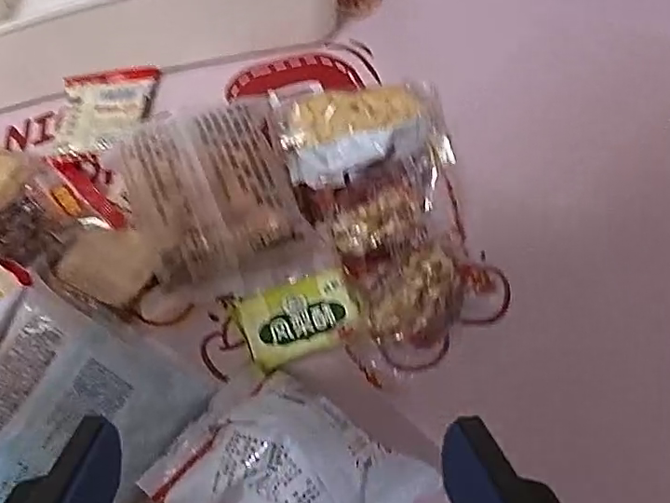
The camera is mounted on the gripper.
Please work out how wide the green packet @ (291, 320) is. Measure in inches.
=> Around 1.5 inches.
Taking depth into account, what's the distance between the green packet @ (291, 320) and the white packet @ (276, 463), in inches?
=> Around 3.3 inches.
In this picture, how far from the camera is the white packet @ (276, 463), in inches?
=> Around 9.0 inches.
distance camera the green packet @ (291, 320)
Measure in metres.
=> Around 0.292 metres.
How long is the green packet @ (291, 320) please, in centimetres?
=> Around 5.9 centimetres.
